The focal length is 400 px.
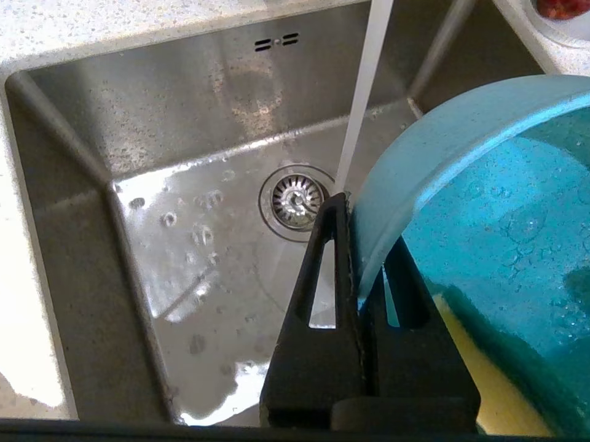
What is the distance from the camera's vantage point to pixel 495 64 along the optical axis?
458mm

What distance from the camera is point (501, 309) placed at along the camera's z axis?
0.187 meters

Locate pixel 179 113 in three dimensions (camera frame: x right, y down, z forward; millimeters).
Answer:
(-130, -123, 461)

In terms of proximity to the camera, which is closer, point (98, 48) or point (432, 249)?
point (432, 249)

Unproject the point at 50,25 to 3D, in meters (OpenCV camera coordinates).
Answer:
(-0.228, -0.183, 0.382)

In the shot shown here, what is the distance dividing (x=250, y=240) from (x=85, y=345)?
25.6 cm

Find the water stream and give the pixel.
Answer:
(363,92)

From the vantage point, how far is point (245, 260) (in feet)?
1.725

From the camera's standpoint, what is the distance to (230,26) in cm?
39.2

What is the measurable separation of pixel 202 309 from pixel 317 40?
34.3 cm

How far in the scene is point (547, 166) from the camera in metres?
0.161

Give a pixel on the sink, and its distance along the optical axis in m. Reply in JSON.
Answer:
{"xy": [182, 154], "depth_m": 0.532}

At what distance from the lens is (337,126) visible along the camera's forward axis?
23.25 inches

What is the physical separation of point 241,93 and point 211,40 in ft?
0.276

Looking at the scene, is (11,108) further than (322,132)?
No

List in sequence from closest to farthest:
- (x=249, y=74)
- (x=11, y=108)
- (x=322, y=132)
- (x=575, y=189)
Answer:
(x=575, y=189), (x=11, y=108), (x=249, y=74), (x=322, y=132)

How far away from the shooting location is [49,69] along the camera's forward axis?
1.192 feet

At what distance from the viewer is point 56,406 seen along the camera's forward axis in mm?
254

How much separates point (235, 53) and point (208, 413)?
1.309ft
